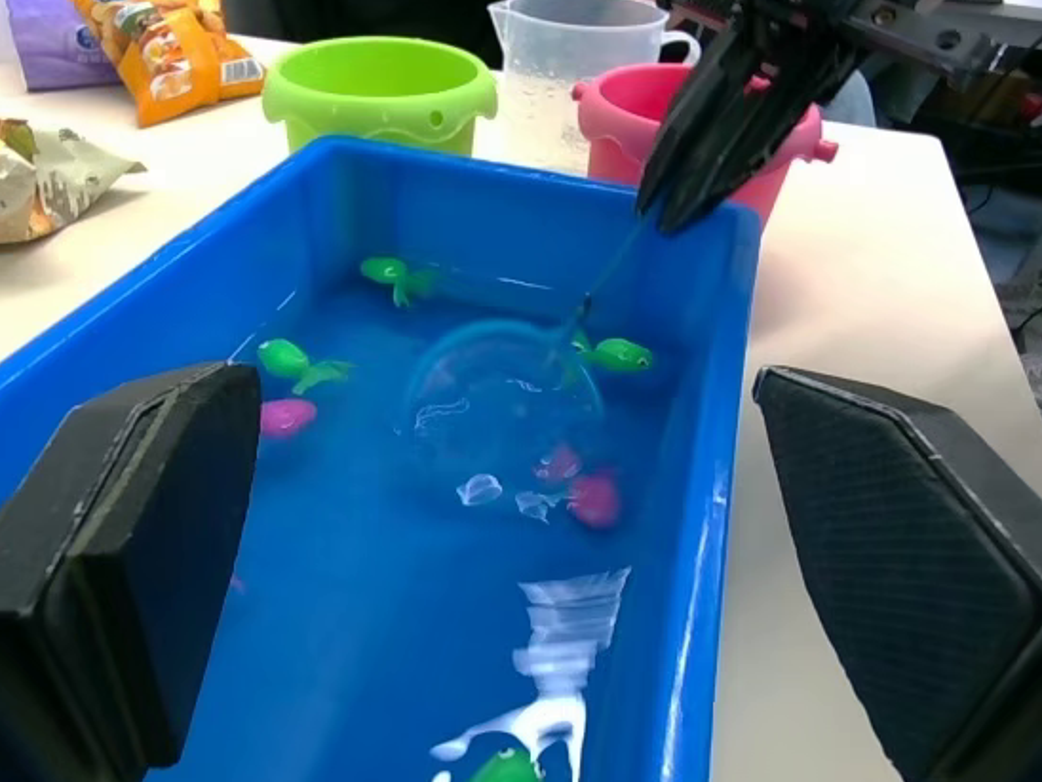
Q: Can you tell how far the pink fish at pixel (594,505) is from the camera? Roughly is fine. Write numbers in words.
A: Twenty-five centimetres.
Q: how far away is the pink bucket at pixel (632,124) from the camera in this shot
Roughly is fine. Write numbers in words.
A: Thirty-two centimetres.
